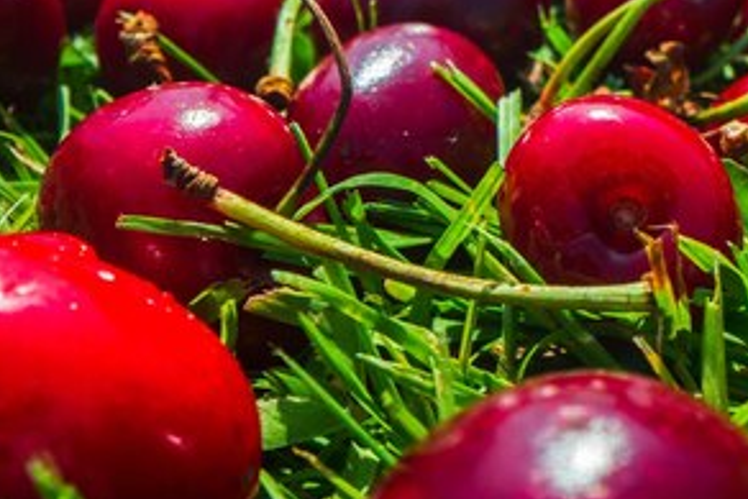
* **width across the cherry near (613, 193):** 1 inch
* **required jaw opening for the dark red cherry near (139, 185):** 1 inch
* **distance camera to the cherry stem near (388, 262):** 6 inches
